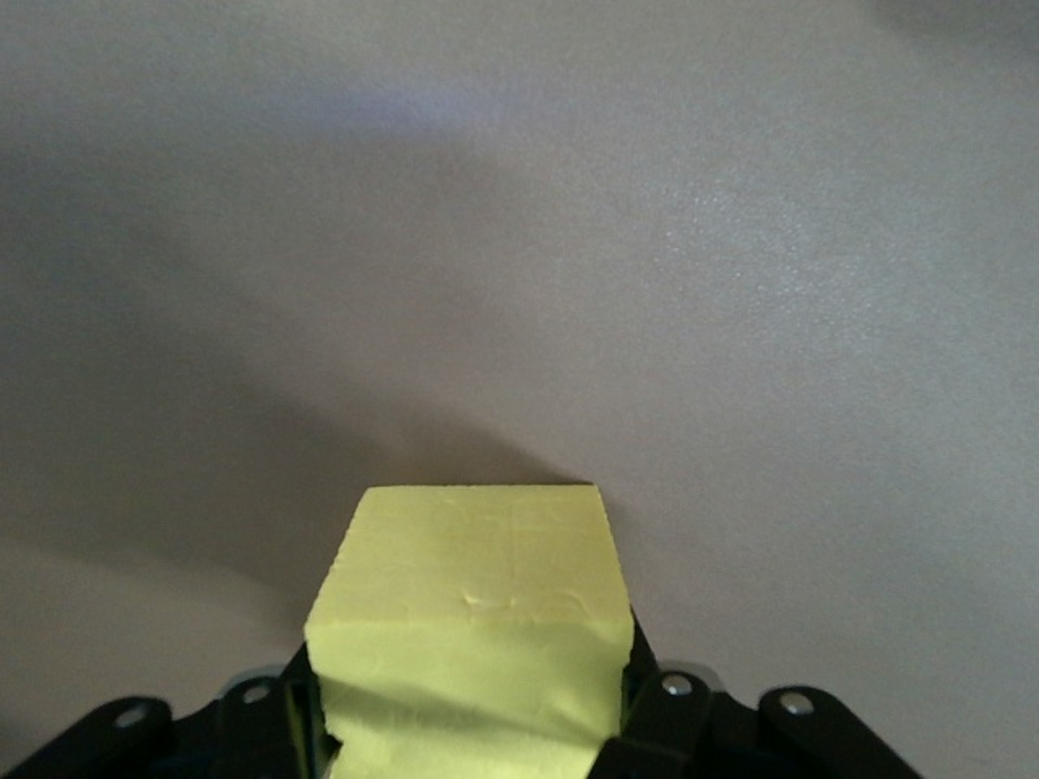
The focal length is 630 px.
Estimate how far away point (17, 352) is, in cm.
15.4
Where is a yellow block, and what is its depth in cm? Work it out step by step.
Location: (471, 628)
Endpoints: (306, 632), (632, 632)
Apparent span = 632 - 306 = 326 px
Real span ≈ 6.1 cm
Distance = focal length × real span / apparent span = 630 × 6.1 / 326 = 11.8 cm
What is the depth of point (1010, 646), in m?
0.192
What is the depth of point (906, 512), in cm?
17.7
